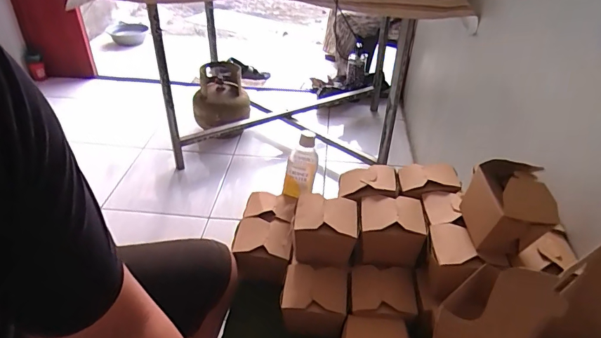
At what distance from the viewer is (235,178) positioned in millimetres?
2059

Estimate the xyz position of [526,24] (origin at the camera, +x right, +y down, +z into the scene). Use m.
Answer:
(0.594, -0.379, 1.107)

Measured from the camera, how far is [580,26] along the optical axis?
105.1 centimetres

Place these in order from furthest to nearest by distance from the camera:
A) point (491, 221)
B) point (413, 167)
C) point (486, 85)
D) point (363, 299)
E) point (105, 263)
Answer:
point (486, 85), point (413, 167), point (363, 299), point (491, 221), point (105, 263)

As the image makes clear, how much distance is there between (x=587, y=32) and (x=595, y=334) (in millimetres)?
880

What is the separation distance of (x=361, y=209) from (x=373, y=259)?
0.082 metres

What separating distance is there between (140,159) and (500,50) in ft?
5.011

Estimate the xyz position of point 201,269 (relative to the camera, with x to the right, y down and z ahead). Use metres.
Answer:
(-0.157, 0.159, 0.666)

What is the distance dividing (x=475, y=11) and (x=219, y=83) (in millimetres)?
1222

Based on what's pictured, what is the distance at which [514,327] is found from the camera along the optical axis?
17.07 inches

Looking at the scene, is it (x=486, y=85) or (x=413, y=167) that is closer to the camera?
(x=413, y=167)

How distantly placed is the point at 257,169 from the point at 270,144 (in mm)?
163

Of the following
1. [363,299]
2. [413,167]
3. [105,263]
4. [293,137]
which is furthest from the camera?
[293,137]

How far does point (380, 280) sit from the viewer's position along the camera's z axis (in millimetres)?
664

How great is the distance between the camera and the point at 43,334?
34.0cm

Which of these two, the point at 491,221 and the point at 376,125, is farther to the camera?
the point at 376,125

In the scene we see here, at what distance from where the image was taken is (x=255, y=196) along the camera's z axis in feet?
2.741

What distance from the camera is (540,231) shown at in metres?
0.564

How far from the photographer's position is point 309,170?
0.832 m

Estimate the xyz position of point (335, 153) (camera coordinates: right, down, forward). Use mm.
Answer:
(148, -67, 1796)

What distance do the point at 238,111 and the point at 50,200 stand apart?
154.7cm

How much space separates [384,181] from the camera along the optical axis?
0.717 metres

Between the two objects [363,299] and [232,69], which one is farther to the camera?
[232,69]
